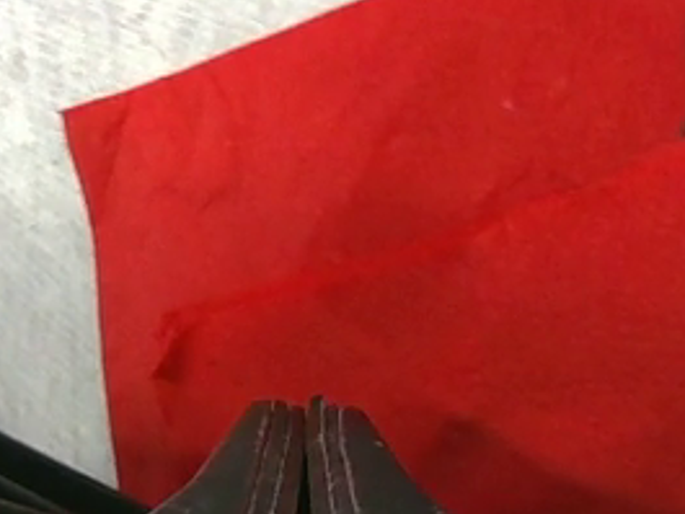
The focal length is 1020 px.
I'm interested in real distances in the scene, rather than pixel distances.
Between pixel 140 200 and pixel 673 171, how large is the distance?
11.8 centimetres

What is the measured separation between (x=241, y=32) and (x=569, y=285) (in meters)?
0.085

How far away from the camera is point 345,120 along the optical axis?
173 millimetres

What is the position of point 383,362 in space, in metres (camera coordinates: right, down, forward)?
(0.007, 0.017, 0.168)

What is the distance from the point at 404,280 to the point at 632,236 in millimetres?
41

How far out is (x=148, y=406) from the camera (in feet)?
0.699

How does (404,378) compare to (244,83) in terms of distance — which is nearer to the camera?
(404,378)

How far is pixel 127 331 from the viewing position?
0.218 m

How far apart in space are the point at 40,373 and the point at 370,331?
0.116 metres

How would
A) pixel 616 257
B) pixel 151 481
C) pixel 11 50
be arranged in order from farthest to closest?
pixel 11 50
pixel 151 481
pixel 616 257

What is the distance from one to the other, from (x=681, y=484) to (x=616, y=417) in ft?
0.039

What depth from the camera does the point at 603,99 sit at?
0.460 feet

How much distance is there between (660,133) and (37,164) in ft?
0.525

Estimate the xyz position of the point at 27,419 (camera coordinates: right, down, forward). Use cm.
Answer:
(-8.1, 4.2, 25.7)

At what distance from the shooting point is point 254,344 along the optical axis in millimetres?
189

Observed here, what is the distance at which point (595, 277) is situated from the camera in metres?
0.139

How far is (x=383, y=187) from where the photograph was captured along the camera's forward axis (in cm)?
16.8

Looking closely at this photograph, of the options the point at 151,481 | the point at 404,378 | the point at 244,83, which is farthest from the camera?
the point at 151,481

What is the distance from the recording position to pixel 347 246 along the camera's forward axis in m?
0.174

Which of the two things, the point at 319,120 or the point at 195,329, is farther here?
the point at 195,329

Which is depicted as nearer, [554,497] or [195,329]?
[554,497]

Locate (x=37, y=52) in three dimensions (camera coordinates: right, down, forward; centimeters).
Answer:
(-7.3, -4.9, 24.3)

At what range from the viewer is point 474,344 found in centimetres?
15.4
